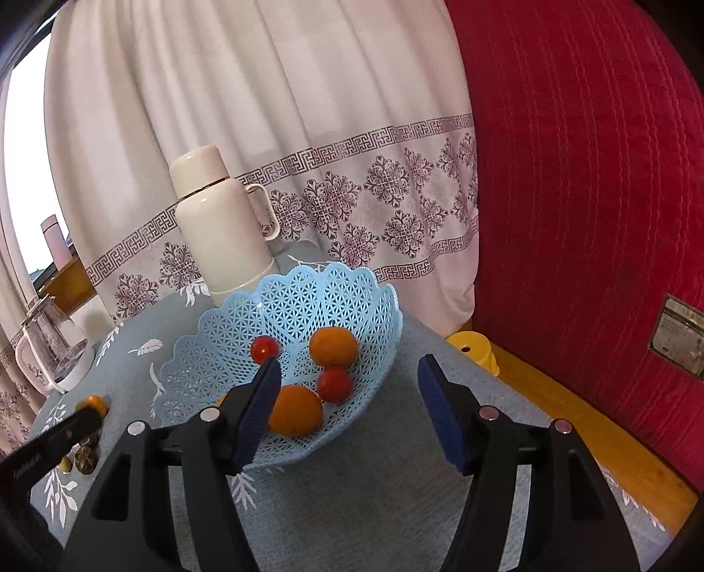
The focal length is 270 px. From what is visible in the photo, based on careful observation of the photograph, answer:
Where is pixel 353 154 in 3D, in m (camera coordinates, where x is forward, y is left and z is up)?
(0.658, -0.011, 0.362)

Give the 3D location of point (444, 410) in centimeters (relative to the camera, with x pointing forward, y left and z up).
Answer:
(8.3, -3.3, -4.1)

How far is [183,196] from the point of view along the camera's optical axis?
1.080 feet

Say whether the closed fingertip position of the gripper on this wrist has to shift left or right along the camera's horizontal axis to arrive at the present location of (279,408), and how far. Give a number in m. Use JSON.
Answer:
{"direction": "left", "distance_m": 0.046}

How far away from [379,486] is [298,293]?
0.206 m

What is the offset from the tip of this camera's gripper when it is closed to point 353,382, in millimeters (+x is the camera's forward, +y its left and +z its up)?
(72, -2, -34)

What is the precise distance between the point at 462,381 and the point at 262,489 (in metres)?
0.160

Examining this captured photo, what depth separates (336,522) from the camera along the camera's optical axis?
11.1 cm

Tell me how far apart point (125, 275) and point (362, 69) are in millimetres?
799

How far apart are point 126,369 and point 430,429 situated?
438 millimetres

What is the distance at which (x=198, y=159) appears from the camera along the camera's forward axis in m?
0.311

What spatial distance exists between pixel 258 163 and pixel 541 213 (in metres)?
0.829

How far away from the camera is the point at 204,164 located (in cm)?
31.8

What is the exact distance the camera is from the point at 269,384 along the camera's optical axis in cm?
9.9

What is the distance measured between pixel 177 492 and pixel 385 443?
17.3 centimetres

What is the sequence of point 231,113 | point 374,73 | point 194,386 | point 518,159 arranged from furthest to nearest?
point 518,159 → point 374,73 → point 231,113 → point 194,386

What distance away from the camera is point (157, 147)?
43.3 cm

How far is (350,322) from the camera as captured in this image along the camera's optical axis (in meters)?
0.248

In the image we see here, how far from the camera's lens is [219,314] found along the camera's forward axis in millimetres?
269

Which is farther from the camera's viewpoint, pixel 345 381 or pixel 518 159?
pixel 518 159

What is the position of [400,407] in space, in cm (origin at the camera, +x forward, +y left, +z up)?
(17.3, -3.5, -8.0)

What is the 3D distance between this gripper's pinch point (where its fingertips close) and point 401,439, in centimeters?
6.9

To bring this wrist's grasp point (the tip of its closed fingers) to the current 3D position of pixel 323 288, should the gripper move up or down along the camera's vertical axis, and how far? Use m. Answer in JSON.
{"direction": "up", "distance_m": 0.038}

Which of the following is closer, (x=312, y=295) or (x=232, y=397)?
(x=232, y=397)

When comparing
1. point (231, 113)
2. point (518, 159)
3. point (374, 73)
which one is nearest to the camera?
point (231, 113)

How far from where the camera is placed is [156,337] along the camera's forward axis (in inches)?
14.59

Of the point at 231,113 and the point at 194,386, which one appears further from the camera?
the point at 231,113
